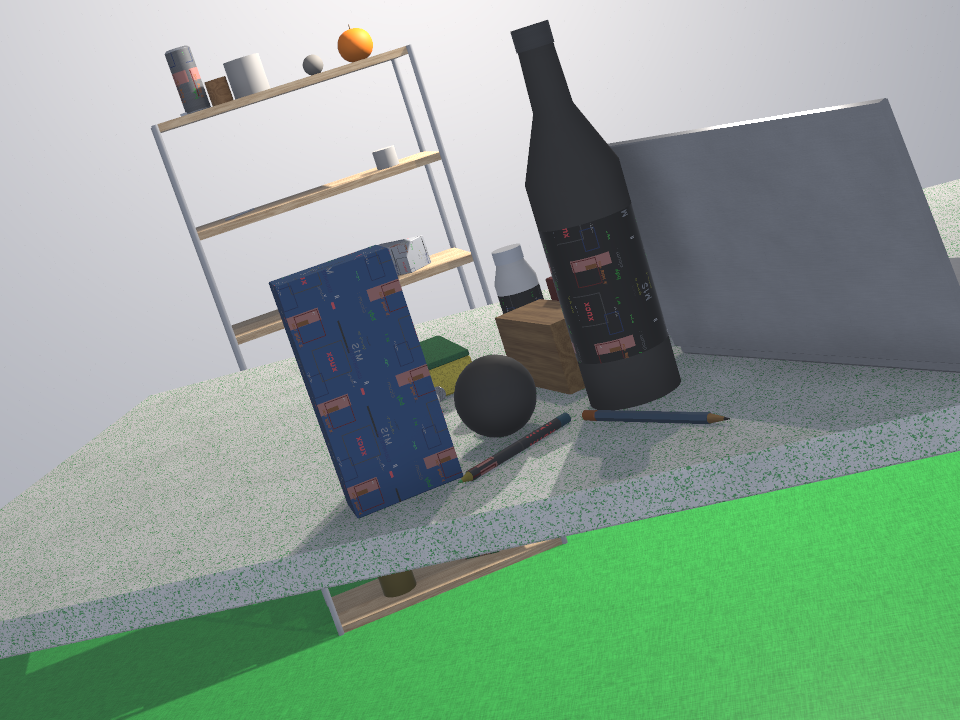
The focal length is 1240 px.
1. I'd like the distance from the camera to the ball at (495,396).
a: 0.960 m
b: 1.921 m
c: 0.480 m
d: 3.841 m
a
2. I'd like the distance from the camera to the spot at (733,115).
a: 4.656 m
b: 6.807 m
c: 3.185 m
a
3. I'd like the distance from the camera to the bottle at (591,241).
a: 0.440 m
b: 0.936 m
b
